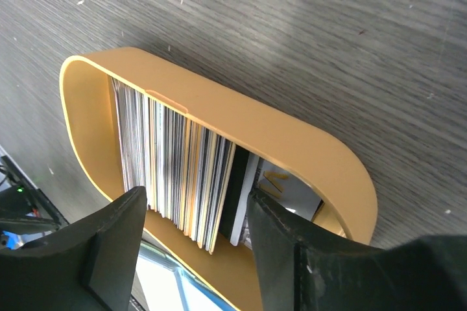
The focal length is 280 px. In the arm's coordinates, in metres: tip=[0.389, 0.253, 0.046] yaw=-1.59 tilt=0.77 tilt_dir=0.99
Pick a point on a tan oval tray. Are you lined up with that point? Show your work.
Tan oval tray: at (299, 148)
Where the gripper would land if lowered straight down: (198, 190)
Error right in the picture ~ 0.049 m
Error up in the picture ~ 0.040 m
Picture right, in the arm's axes = (cos(yaw), sin(yaw)) = (cos(-1.59), sin(-1.59)) = (-0.019, -1.000)
Picture up, in the arm's axes = (-sin(yaw), cos(yaw)) = (1.000, -0.019)
Move = error right * picture right + error up * picture up = 0.049 * (-0.019, -1.000) + 0.040 * (1.000, -0.019) = (0.039, -0.050) m
Goal = tip + move = (0.389, 0.253) + (0.039, -0.050) = (0.428, 0.203) m
Distance to move = sqrt(0.039**2 + (-0.050)**2) = 0.063 m
Lined up (within 0.02 m)? 0.063 >= 0.02, so no
